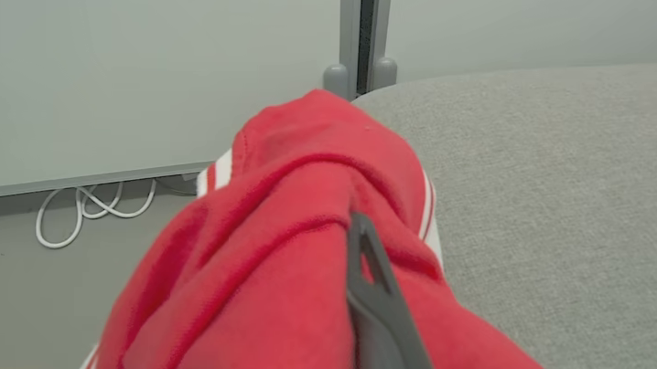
Looking at this photo, what's the depth of point (544, 259)?

roughly 256 millimeters

Is point (418, 113) set back farther from the camera than point (10, 356)?

nope

Estimate how far from the lens point (459, 141) is.

roughly 353 millimeters

